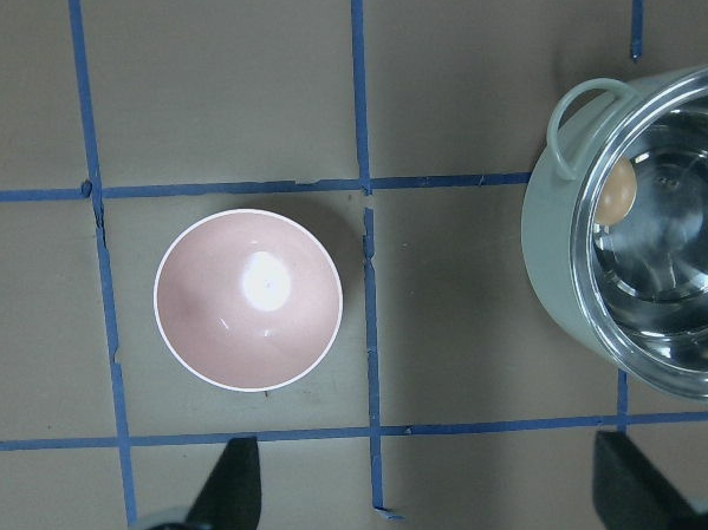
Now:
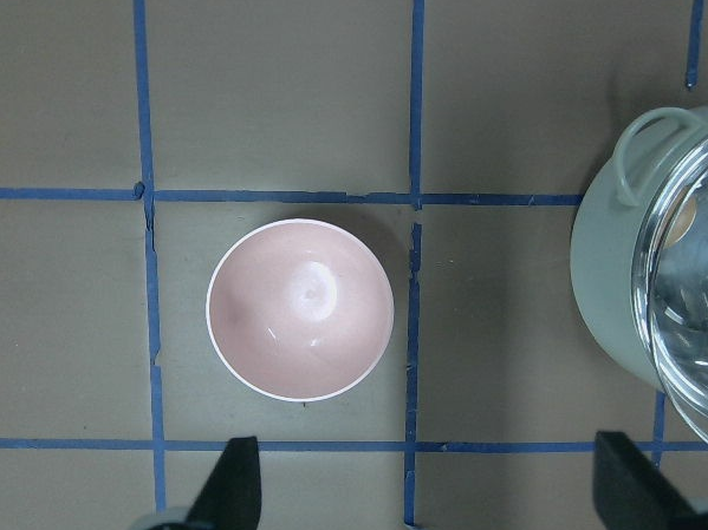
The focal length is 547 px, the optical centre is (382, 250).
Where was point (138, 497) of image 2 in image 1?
[107, 494]
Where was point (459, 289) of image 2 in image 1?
[414, 273]
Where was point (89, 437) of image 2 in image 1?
[54, 437]
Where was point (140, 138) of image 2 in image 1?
[84, 136]
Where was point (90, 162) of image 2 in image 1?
[36, 162]
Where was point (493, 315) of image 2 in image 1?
[449, 297]
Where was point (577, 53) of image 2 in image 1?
[519, 29]
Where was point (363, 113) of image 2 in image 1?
[307, 100]
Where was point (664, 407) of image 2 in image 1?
[627, 381]
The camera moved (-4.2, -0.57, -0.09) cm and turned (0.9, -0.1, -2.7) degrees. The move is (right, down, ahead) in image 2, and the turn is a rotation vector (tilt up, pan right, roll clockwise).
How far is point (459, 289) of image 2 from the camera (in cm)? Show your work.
Same point in image 1: (414, 273)
Lens distortion: small
With the camera's turn undone = (414, 273) rotated by (-0.9, 0.1, 2.7) degrees = (414, 283)
Disparity in x = 414 - 459 = -45 px
Pixels from centre = 414 - 382 = 32 px
Depth = (focal length × move right - pixels from centre × move ahead) / disparity = (547 × (-4.2) - 32 × (-0.09)) / (-45) = (-2297.4 - (-2.88)) / (-45) = -2294.52 / (-45) = 51.0 cm
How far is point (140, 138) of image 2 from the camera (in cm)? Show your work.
Same point in image 1: (84, 136)
Lens distortion: small
With the camera's turn undone = (84, 136) rotated by (-0.9, 0.1, 2.7) degrees = (92, 131)
Disparity in x = 92 - 140 = -48 px
Pixels from centre = 92 - 382 = -290 px
Depth = (focal length × move right - pixels from centre × move ahead) / disparity = (547 × (-4.2) - (-290) × (-0.09)) / (-48) = (-2297.4 - 26.1) / (-48) = -2323.5 / (-48) = 48.4 cm
